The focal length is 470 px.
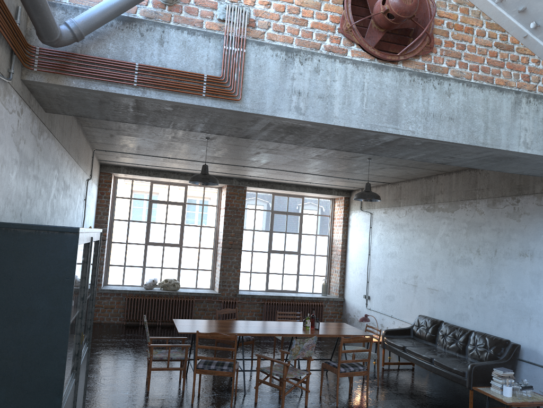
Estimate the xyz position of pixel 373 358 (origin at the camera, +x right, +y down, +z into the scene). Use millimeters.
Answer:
(1703, 2570, 7846)

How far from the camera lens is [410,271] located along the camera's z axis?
1029 centimetres

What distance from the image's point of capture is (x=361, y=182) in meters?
11.7

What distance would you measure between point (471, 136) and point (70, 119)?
5.02m

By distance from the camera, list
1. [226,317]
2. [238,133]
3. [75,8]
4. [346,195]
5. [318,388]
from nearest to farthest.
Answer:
[75,8] < [238,133] < [318,388] < [226,317] < [346,195]

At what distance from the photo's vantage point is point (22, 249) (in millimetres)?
3165

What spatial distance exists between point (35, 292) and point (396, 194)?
30.2ft

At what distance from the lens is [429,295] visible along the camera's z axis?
9.54 metres

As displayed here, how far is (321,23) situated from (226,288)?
8993 mm

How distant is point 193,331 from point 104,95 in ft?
13.2

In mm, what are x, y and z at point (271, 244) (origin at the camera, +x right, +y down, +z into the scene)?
(-8, 1162, 13654)

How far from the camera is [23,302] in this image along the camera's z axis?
10.3 feet

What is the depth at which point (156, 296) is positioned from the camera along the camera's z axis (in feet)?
38.9

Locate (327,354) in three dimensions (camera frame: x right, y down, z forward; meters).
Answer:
(1.20, 3.17, 9.95)

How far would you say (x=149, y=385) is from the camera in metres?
6.84

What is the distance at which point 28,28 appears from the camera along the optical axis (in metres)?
3.74

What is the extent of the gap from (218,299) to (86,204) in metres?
4.54

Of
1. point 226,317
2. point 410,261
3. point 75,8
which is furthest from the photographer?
point 226,317

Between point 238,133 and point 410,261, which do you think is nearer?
point 238,133

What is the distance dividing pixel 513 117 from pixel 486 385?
4.03 metres

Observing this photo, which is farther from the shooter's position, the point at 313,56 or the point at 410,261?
the point at 410,261

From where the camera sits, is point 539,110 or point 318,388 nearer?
point 539,110

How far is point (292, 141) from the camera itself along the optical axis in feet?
17.4
